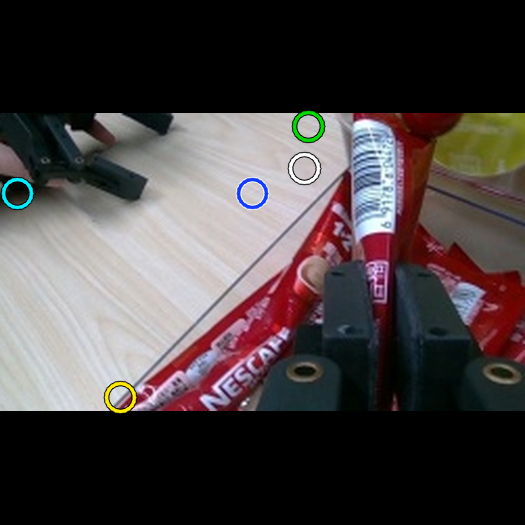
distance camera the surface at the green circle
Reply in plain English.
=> Somewhere near 38.7cm.
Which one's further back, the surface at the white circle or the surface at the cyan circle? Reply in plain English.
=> The surface at the cyan circle is further.
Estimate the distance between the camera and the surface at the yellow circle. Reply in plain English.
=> Its depth is about 25.3cm.
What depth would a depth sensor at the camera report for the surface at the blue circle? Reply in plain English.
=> I'd say 34.4cm.
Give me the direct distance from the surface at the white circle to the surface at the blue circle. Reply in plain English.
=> Close to 4.5cm.
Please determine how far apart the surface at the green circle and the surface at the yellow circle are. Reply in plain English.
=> approx 25.6cm
